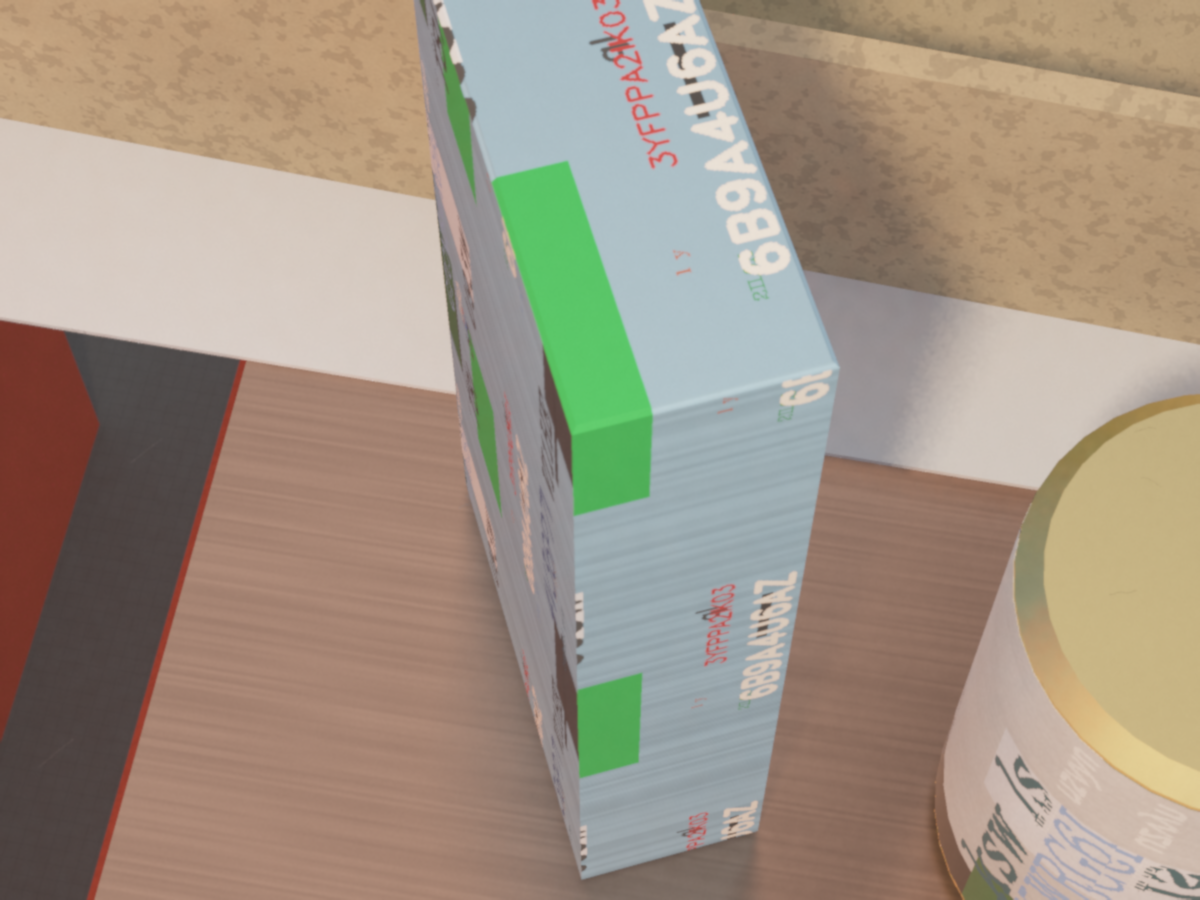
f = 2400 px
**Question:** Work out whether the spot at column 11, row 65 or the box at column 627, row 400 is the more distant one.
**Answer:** The spot at column 11, row 65, it's more distant.

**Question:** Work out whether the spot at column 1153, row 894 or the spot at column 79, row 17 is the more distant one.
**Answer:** The spot at column 79, row 17, it's more distant.

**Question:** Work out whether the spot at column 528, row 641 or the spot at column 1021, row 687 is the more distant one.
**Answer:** The spot at column 528, row 641, it's more distant.

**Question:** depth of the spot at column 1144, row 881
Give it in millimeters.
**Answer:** Looks like 394 mm.

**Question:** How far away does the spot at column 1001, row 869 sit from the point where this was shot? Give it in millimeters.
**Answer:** Around 432 mm.

